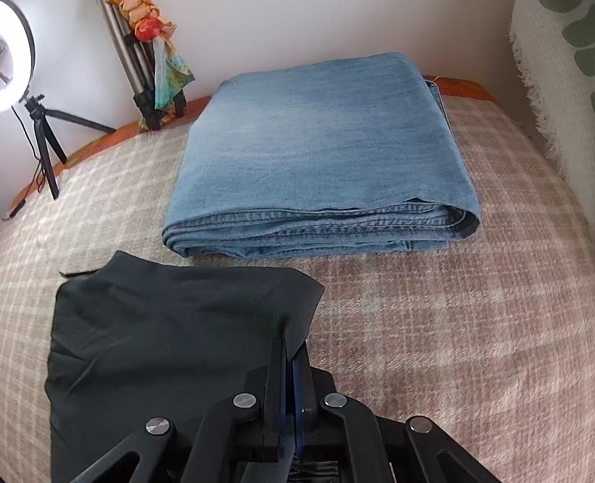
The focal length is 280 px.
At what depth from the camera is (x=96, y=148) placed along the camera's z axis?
402 mm

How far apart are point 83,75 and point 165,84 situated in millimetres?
199

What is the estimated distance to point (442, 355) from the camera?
147 mm

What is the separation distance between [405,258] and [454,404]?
10.7 cm

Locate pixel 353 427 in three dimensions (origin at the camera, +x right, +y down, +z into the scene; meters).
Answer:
(0.016, 0.048, 0.060)

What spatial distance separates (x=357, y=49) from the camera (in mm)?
339

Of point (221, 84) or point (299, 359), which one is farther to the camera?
point (221, 84)

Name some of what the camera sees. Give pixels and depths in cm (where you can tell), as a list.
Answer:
- green-patterned blanket [586,139]
- folded blue denim garment [316,153]: 20.5 cm
- colourful scarf [153,27]
- checked bedspread [437,320]: 16.0 cm

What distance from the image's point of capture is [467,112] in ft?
0.92

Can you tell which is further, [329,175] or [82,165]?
[82,165]

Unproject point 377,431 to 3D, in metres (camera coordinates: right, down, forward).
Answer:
(0.022, 0.049, 0.057)

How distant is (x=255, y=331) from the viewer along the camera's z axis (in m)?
0.16

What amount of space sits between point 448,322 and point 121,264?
0.845ft

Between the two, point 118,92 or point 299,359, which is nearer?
point 299,359

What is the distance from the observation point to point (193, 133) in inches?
9.65

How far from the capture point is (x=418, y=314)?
6.50 inches

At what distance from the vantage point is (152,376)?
151 mm

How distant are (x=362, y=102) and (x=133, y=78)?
305mm
